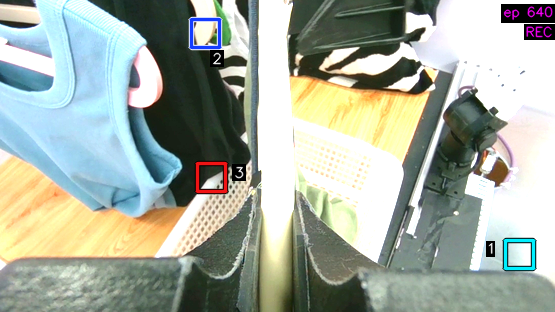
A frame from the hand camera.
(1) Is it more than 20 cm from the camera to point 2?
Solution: Yes
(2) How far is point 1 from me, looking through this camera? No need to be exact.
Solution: 54 cm
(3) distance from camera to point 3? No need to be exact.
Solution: 50 cm
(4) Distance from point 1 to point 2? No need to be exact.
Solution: 59 cm
